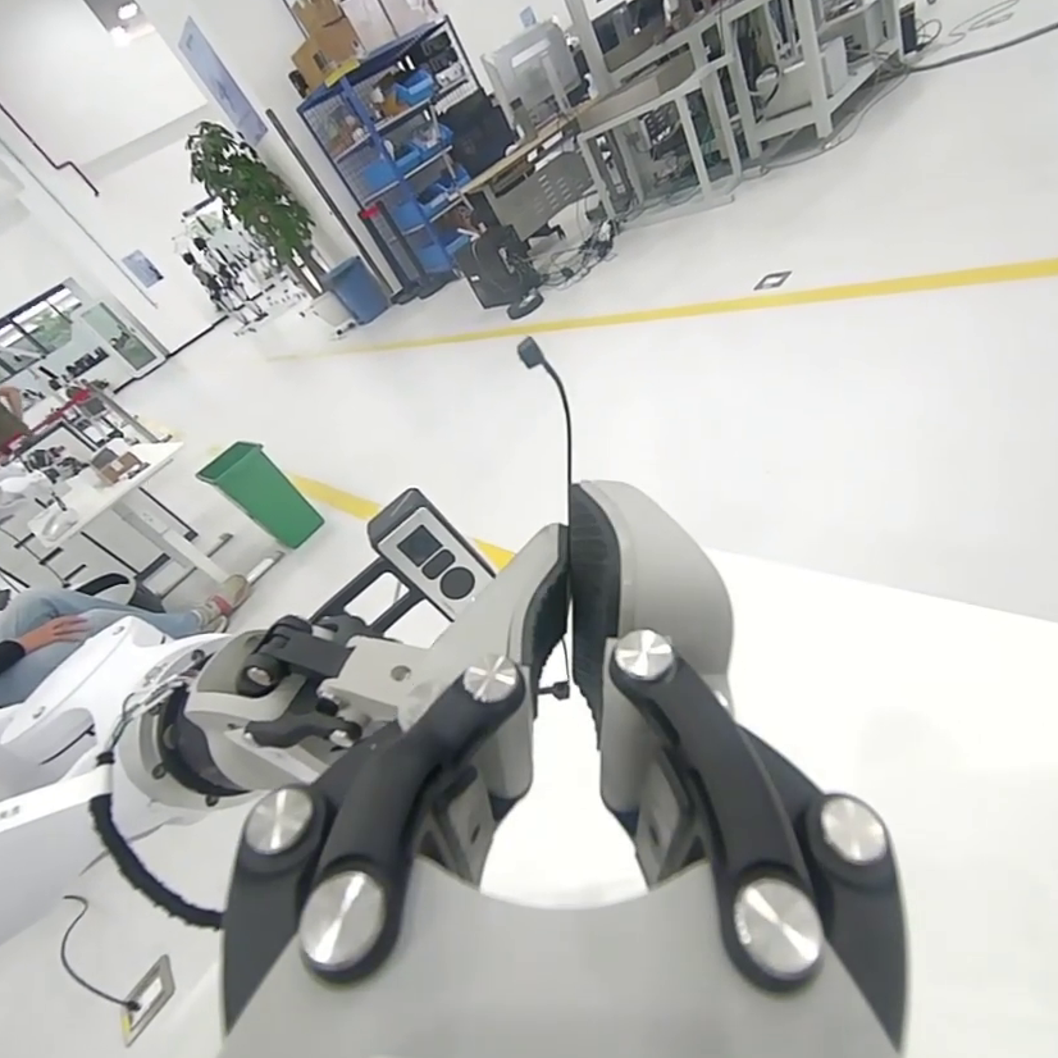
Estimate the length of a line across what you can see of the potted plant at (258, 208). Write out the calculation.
Physical size ≈ 52.0 cm
Opposite edges: (239, 227), (285, 184)
Apparent size = √((285 - 239)² + (227 - 184)²) = 63 px
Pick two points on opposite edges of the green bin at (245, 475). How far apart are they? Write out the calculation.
Physical size ≈ 49.0 cm
Opposite edges: (221, 453), (306, 539)
Apparent size = √((306 - 221)² + (539 - 453)²) = 121 px
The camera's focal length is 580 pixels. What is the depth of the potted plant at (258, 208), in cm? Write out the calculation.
Distance from the camera = focal length × physical size / apparent size = 580 × 52.0 / 63 = 478.7 cm
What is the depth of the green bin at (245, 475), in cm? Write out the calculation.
Distance from the camera = focal length × physical size / apparent size = 580 × 49.0 / 121 = 234.9 cm
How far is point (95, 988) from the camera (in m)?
1.33
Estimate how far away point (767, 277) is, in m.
2.41
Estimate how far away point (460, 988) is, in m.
0.05
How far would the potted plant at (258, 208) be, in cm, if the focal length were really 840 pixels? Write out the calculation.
Distance from the camera = focal length × physical size / apparent size = 840 × 52.0 / 63 = 693.3 cm
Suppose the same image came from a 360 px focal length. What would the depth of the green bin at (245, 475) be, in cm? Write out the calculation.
Distance from the camera = focal length × physical size / apparent size = 360 × 49.0 / 121 = 145.8 cm
